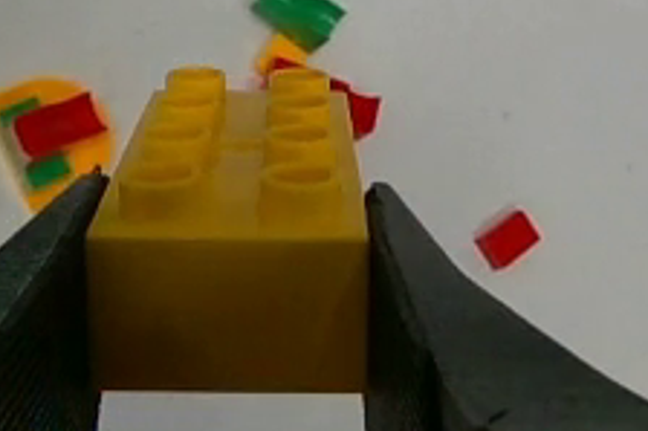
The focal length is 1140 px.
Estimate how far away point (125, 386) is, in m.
0.126
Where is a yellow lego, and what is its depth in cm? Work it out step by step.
Pixel: (229, 232)
Opposite edges: (91, 231), (365, 231)
Apparent span = 365 − 91 = 274 px
True span ≈ 3.0 cm
Distance = focal length × true span ÷ apparent span = 1140 × 3.0 ÷ 274 = 12.5 cm
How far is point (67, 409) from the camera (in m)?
0.113
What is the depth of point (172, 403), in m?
0.415
